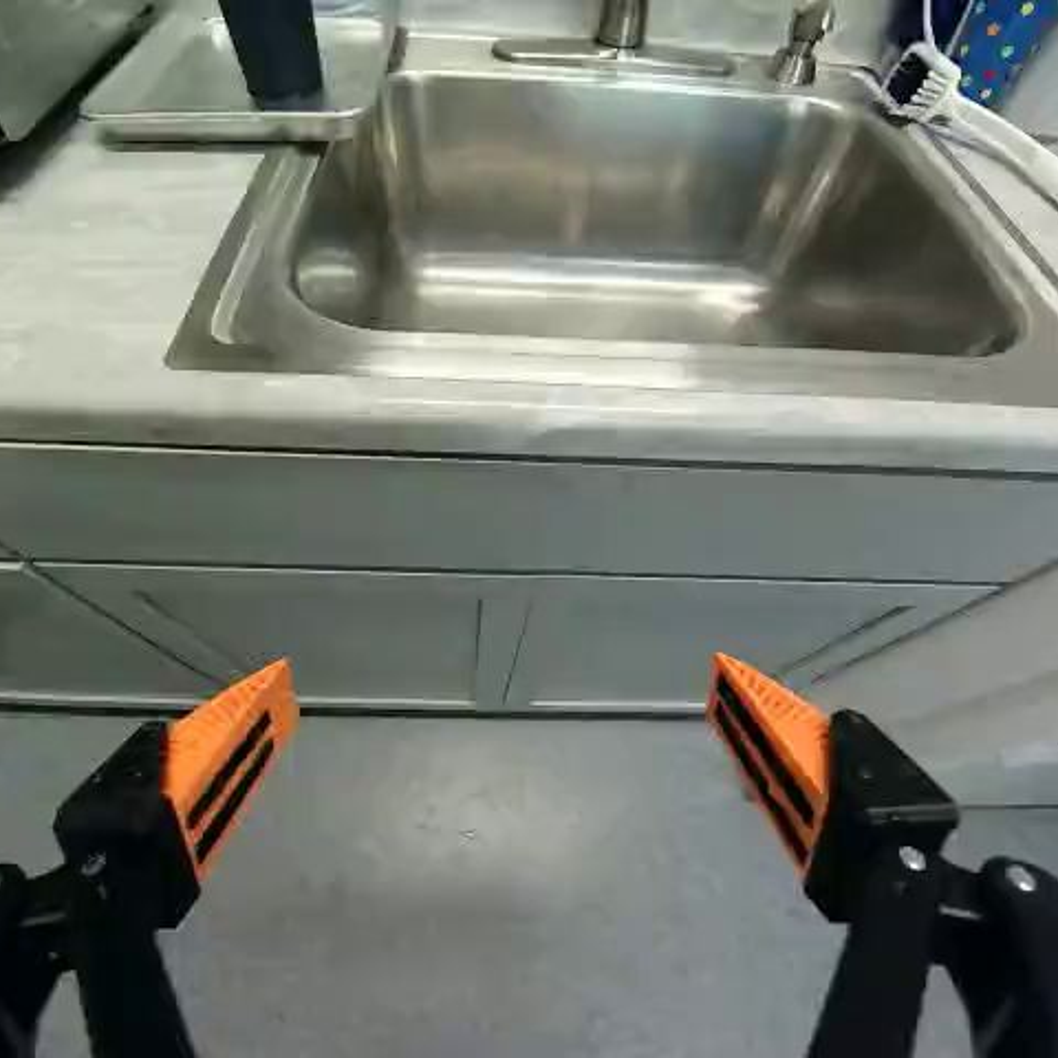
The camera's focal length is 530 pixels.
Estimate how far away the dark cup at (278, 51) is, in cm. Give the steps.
Real span ≈ 6.8 cm
Edge pixels: (238, 58), (319, 46)
Span in the image = √((319 − 238)² + (58 − 46)²) = 82 px
Depth = focal length × real span ÷ span in the image = 530 × 6.8 ÷ 82 = 44.0 cm
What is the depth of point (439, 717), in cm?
106.4
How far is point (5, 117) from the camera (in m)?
0.36
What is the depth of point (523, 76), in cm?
53.5
